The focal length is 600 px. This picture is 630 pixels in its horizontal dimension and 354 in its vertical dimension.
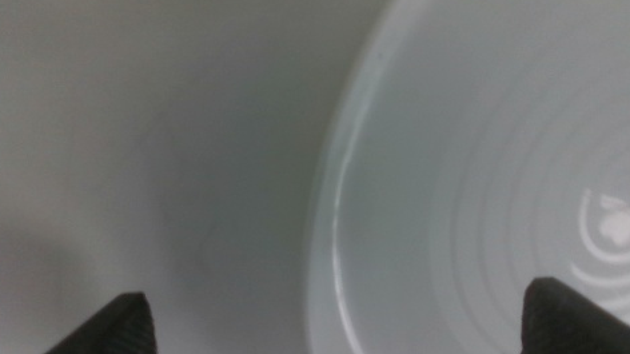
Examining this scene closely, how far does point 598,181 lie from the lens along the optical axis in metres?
0.16

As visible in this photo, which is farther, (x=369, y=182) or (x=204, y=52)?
(x=369, y=182)

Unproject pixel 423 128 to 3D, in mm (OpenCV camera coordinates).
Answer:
(25, -11, 136)

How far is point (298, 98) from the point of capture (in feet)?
0.40

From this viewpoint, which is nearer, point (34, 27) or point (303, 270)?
point (34, 27)

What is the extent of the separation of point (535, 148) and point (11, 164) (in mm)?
114

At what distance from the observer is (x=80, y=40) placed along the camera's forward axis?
0.347ft

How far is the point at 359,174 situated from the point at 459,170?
0.03 m

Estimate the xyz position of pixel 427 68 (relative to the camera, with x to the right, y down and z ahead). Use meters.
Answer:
(0.025, -0.024, 0.133)

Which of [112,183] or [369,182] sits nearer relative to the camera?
[112,183]

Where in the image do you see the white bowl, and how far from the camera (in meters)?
[535, 140], 0.146 meters

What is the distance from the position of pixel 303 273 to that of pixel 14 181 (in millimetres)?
61

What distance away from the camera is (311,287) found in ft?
0.45

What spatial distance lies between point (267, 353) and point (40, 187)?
58mm

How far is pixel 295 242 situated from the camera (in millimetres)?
132

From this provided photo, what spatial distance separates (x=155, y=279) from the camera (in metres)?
0.12

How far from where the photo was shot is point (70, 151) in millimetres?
110

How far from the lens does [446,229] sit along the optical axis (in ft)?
0.47
